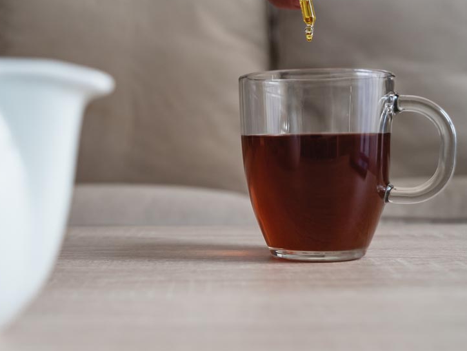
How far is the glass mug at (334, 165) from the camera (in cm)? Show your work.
Endpoints: (243, 164), (455, 164)
Physical size ≈ 15.3 cm
Apparent size = 455 − 243 = 212 px
Focal length ≈ 670 px
Distance from the camera = focal length × physical size ÷ apparent size = 670 × 15.3 ÷ 212 = 48.4 cm
